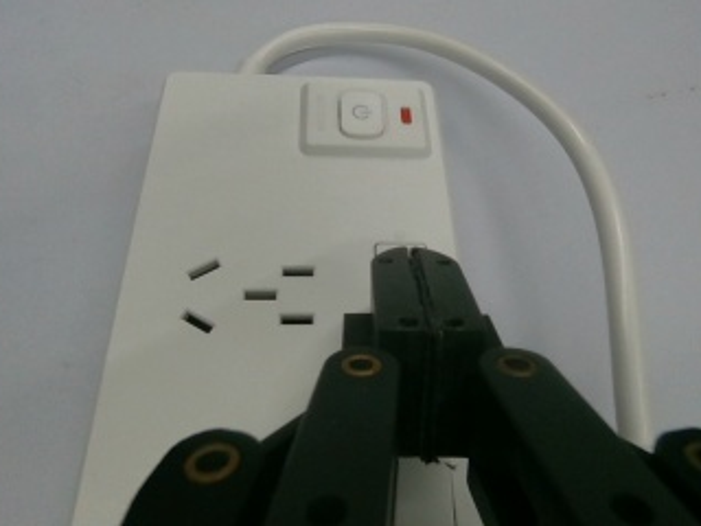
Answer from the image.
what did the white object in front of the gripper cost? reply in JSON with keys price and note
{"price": null, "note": "can't tell the price from a photo"}
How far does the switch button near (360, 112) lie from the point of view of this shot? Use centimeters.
14.3 cm
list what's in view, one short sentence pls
A white power strip with its cable, and a black gripper, on a pale surface.
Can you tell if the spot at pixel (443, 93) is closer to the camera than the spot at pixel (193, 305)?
No
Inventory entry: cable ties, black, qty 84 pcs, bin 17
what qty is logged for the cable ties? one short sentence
The logged quantity is 84 pcs.
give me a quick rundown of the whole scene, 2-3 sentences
A white power strip lies on a plain pale surface, with its thick white cable looping from the top and down the right side. It has a power button next to a red indicator at the top, and a set of five socket slots on the left. A black gripper with its fingers together reaches in from the bottom and covers part of the strip.
